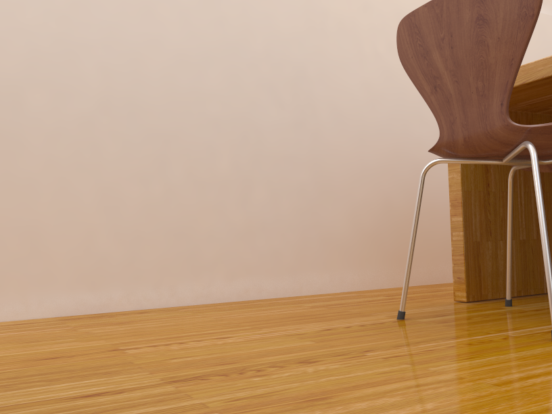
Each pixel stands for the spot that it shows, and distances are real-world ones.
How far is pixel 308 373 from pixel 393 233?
1508mm

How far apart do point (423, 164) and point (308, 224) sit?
1.94ft

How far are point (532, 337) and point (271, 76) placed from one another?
1.31m

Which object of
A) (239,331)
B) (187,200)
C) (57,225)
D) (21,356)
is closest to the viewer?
(21,356)

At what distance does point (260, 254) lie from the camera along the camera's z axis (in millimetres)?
2009

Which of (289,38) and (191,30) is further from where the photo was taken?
(289,38)

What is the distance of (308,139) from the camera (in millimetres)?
2130

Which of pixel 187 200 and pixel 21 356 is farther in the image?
pixel 187 200

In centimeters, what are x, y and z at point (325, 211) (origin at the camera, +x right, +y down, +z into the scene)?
(18, 2, 214)

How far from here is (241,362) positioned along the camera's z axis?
0.94 m

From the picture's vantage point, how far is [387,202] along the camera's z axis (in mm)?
2281

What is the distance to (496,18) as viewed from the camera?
114cm

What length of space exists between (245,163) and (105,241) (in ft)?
1.72

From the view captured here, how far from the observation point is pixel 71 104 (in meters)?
1.75

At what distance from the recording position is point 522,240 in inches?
70.1

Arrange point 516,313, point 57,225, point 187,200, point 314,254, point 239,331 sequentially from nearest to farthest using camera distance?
1. point 239,331
2. point 516,313
3. point 57,225
4. point 187,200
5. point 314,254

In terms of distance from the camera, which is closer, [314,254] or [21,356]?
[21,356]

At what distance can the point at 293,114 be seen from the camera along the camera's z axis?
6.92ft

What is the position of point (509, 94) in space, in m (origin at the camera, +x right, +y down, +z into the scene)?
(0.45, -0.22, 1.15)

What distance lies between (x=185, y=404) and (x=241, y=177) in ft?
4.38

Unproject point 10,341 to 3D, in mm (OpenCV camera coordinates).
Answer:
(-558, 282, 1262)

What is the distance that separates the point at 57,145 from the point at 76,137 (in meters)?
0.06

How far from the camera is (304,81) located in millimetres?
2141
